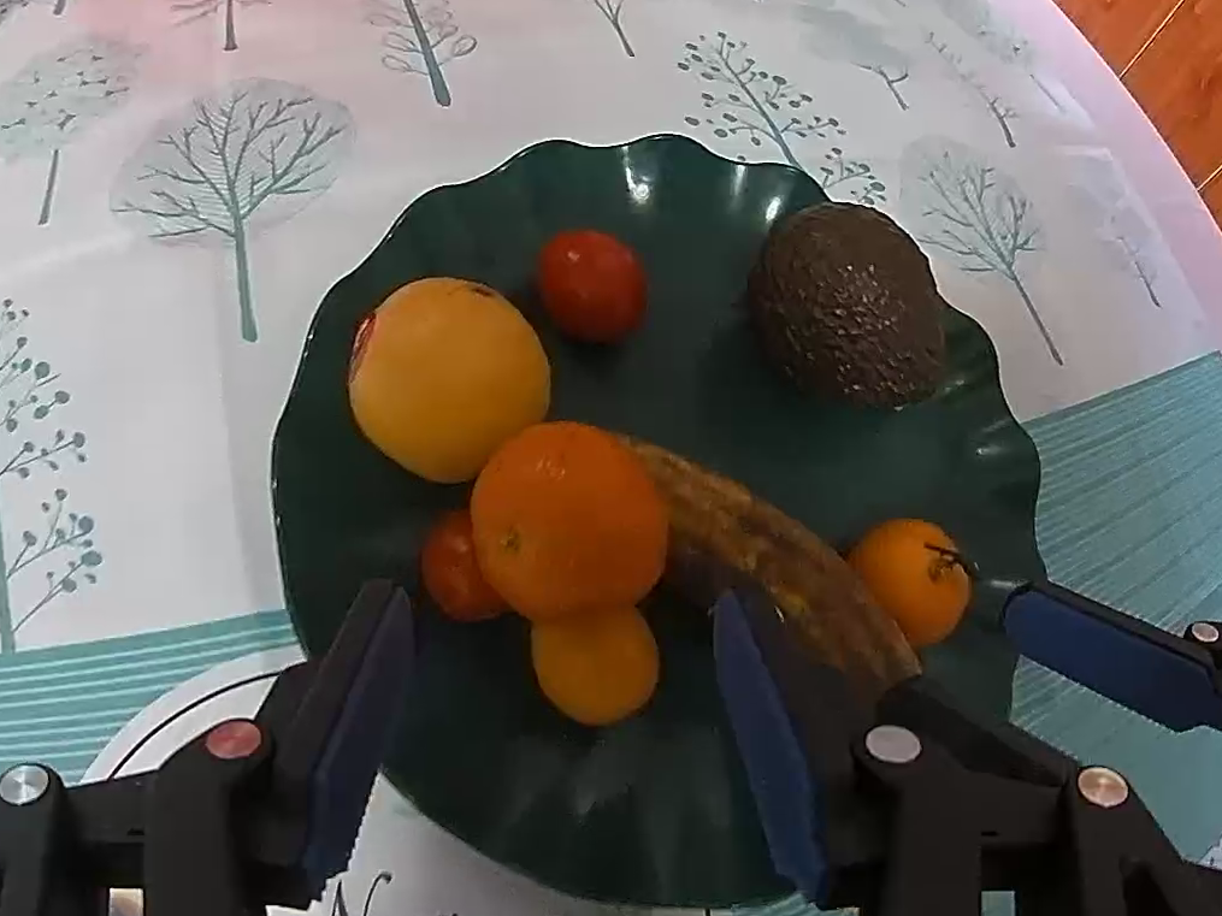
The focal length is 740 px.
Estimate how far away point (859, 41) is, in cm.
34.4
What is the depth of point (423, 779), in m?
0.160
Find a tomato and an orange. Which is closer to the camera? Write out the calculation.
Tomato: pixel (588, 273), depth ≈ 22.0 cm
Orange: pixel (567, 513), depth ≈ 15.4 cm
Comparison: 15.4 < 22.0
Closer: orange
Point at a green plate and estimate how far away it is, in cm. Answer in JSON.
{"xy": [641, 811], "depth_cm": 17.2}
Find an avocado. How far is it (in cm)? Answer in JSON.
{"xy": [842, 290], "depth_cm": 20.2}
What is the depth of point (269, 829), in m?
0.068
